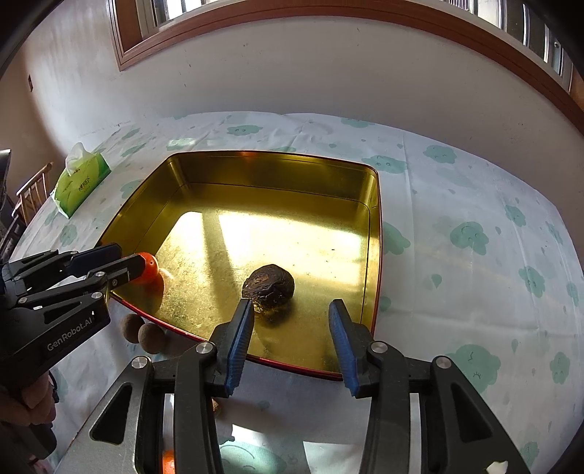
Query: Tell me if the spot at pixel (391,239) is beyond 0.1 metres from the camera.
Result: Yes
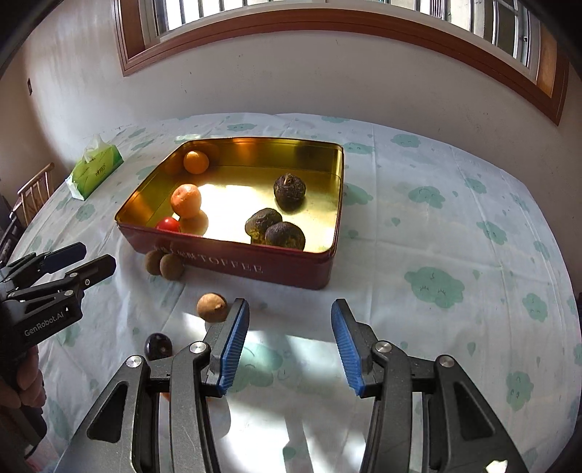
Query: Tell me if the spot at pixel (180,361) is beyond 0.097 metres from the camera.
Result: No
